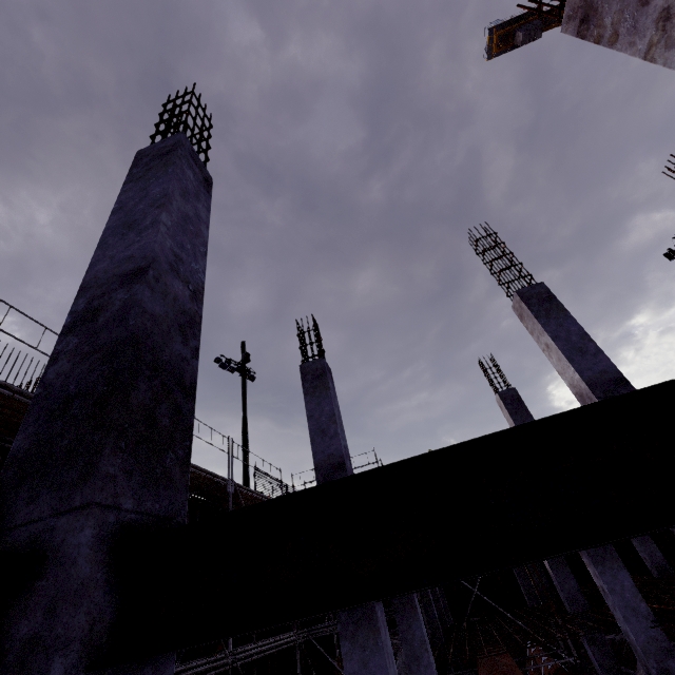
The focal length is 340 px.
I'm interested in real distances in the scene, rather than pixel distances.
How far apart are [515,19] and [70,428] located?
2387 inches

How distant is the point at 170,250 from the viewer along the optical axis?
2.68 meters

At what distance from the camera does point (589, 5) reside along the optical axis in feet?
11.1

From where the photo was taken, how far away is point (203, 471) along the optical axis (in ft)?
30.7

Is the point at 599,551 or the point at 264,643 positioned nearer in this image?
the point at 599,551

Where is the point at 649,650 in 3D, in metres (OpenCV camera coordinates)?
(6.60, 6.63, 7.15)

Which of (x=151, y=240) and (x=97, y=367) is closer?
(x=97, y=367)

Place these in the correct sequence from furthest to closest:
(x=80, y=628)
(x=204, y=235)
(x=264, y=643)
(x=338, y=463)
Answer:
(x=264, y=643), (x=338, y=463), (x=204, y=235), (x=80, y=628)

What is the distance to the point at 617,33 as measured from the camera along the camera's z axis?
10.5 ft

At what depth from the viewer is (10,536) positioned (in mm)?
1408

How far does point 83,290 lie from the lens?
2414mm

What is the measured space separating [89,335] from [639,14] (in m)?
5.12

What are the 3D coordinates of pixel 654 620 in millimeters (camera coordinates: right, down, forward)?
(6915, 6178, 7363)

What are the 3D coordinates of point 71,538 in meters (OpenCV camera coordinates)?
(-1.04, 0.79, 1.32)

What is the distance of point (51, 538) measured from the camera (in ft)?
4.42

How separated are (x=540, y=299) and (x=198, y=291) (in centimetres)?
675

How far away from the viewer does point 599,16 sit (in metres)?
3.32

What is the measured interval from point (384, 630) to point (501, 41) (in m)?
60.0

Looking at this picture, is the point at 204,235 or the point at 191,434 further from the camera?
the point at 204,235

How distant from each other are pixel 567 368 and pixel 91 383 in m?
7.07

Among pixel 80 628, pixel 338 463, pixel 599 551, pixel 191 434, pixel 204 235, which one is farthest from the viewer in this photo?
pixel 599 551

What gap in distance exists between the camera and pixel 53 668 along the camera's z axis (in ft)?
3.54

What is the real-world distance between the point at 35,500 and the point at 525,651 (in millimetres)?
25943
